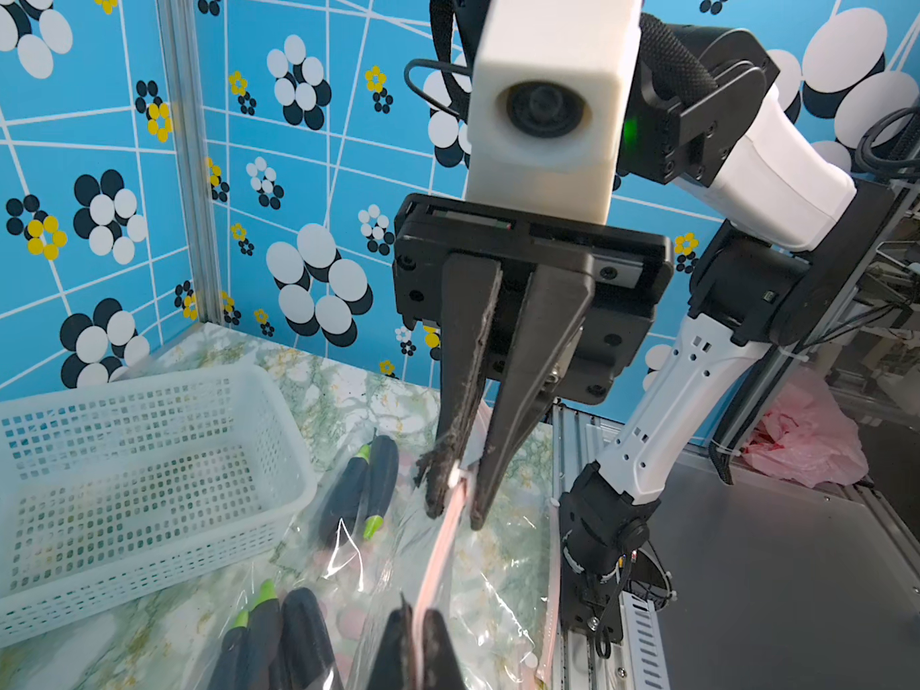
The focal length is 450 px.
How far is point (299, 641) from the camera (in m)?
0.447
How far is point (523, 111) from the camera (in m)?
0.107
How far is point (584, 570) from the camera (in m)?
0.561
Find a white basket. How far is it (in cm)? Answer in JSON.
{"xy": [78, 499], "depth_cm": 56.5}
